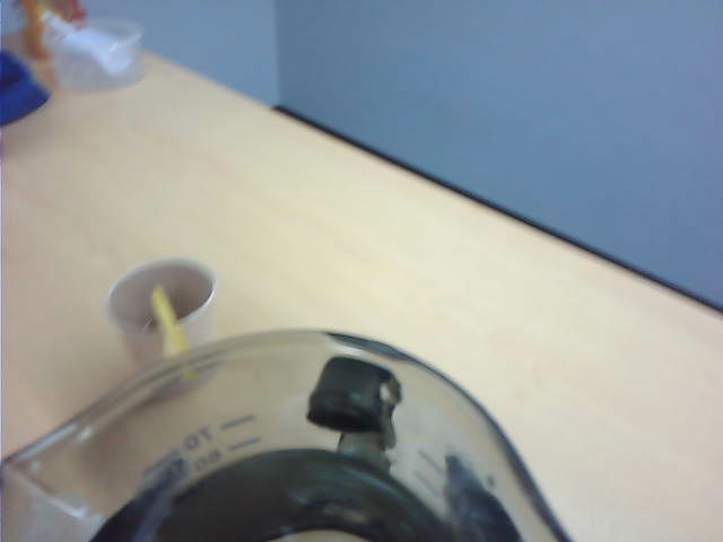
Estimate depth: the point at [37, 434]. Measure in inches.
15.0
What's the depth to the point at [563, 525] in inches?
13.9
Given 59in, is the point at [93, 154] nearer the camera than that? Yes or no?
Yes
